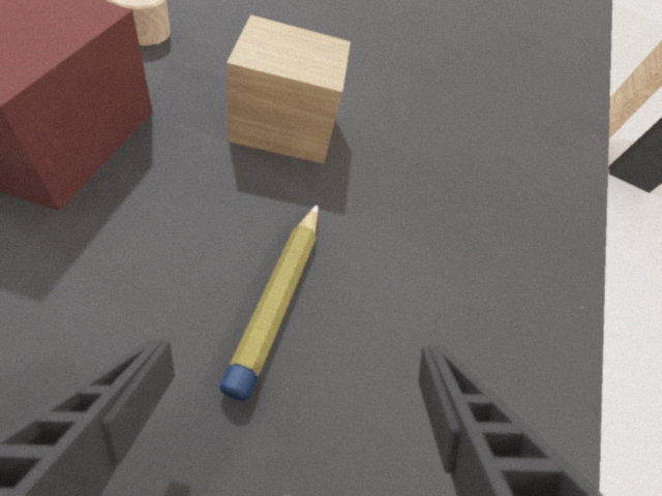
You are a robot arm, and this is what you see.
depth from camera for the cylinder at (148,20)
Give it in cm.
Close to 22.1 centimetres.

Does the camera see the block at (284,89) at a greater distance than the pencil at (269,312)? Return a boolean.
true

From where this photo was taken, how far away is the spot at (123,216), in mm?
The spot at (123,216) sits about 163 millimetres away.

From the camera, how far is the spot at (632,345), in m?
I'd say 1.338 metres.

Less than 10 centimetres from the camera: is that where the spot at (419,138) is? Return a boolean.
false

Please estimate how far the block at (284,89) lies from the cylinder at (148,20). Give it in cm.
About 11.2 centimetres apart.

